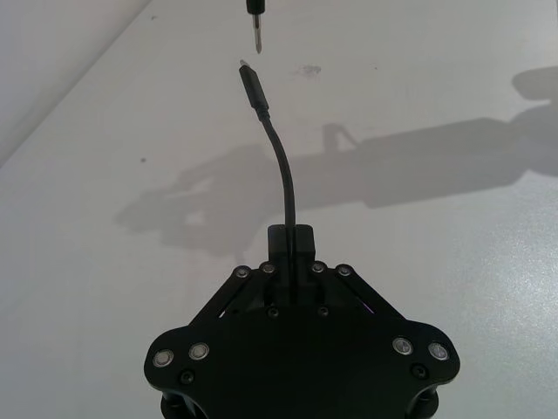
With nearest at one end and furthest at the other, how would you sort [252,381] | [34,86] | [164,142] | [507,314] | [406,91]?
[252,381] → [507,314] → [406,91] → [164,142] → [34,86]

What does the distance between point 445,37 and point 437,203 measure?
19.4 centimetres

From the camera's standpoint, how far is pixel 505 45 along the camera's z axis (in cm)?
30.0

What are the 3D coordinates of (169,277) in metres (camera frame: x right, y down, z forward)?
(-0.087, 0.053, 0.275)

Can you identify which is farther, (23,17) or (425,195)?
(23,17)

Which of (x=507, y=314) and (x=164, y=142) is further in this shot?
(x=164, y=142)

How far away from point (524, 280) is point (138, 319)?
0.266m

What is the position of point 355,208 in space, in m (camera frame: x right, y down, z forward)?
(0.057, -0.002, 0.256)

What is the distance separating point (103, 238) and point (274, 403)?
278 mm

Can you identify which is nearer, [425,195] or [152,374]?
[152,374]

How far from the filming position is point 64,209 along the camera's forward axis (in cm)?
35.1

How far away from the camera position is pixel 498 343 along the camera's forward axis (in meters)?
0.187

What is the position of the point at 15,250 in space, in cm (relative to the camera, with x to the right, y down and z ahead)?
(-25.9, 3.9, 33.4)

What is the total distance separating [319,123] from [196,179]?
126 millimetres

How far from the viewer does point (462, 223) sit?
0.746ft

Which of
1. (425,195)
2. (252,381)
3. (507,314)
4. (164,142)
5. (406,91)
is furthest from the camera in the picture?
(164,142)

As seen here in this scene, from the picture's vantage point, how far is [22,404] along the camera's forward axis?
0.816 ft

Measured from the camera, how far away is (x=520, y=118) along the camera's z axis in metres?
0.254

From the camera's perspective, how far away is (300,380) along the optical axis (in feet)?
0.323

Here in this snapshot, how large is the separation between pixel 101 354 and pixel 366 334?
0.756 feet

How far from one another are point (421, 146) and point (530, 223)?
0.091 m

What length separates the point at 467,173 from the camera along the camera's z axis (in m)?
0.244

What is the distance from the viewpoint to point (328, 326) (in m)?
0.115
